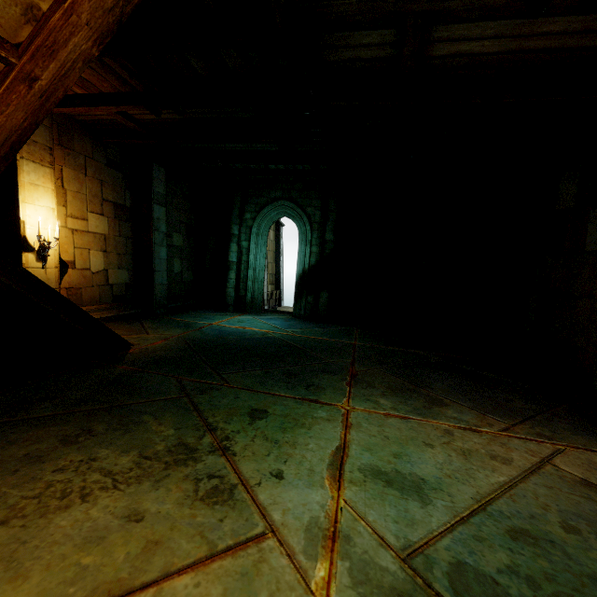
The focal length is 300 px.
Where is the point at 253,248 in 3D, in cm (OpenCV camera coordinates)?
(-174, -192, 1148)

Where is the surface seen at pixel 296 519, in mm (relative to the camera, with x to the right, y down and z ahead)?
(-17, 1647, 2229)

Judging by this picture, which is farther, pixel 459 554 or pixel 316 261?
pixel 316 261

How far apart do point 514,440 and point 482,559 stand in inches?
84.2

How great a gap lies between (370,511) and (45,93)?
4.44 metres

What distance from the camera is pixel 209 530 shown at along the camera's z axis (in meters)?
2.07

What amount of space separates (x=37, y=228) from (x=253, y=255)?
6542mm

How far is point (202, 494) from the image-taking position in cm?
238

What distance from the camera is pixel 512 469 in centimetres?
307

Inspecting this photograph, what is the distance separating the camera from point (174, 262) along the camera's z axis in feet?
37.0

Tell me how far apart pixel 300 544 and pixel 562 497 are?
2.49 m

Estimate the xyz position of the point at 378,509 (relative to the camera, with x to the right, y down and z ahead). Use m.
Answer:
(0.64, 1.69, 2.38)

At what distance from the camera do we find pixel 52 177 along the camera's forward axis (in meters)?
6.25

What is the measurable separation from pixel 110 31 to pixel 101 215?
264 inches

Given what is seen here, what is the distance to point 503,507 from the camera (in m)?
2.53

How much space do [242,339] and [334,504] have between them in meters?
5.41

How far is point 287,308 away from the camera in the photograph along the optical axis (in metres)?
20.9

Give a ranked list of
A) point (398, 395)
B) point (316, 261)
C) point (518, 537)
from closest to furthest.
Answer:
point (518, 537) → point (398, 395) → point (316, 261)

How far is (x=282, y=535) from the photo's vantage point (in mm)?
2080

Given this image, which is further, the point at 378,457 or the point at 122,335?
the point at 122,335

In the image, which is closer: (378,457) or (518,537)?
(518,537)

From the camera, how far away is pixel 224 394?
4.25m

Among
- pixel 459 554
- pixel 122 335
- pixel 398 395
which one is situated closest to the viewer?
pixel 459 554
